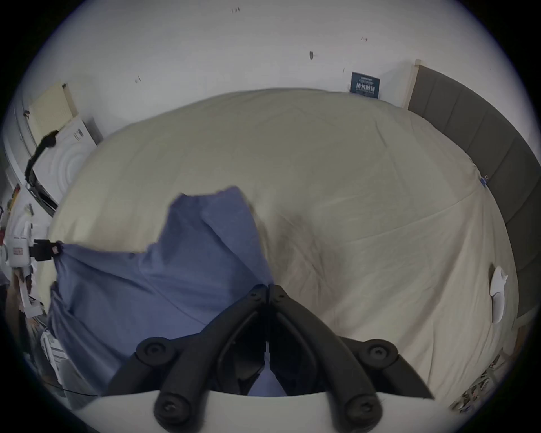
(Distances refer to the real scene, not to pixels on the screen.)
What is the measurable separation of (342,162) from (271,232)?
7.08 inches

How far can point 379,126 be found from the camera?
1.113 feet

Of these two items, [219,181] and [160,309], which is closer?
[160,309]

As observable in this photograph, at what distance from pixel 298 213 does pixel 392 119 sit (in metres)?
0.540

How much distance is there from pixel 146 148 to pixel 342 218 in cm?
54.0

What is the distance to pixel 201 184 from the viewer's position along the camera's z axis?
245 mm

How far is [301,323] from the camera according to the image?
62 millimetres

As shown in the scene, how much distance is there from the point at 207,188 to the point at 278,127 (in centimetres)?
22.1

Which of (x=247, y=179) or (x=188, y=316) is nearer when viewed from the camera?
(x=188, y=316)

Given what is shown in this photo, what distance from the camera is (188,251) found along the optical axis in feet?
0.582

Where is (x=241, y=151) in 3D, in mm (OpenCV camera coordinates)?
(-55, -124, 286)

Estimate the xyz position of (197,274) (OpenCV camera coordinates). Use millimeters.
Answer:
(-84, 66, 162)

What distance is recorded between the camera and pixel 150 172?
0.285 metres

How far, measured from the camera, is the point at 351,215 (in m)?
0.198

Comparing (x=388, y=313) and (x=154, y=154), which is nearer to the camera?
(x=388, y=313)

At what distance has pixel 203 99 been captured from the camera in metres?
0.671

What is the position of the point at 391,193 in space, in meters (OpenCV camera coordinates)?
(0.198, -0.038, 0.212)

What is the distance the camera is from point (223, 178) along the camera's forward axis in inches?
9.77

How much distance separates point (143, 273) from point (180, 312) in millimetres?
76

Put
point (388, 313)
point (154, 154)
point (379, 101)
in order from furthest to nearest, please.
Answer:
point (379, 101)
point (154, 154)
point (388, 313)

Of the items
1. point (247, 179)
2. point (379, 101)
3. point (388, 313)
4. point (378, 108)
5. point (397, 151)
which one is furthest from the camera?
point (379, 101)

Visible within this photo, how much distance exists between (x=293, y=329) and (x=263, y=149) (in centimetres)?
28.5

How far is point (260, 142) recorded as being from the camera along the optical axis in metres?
0.299
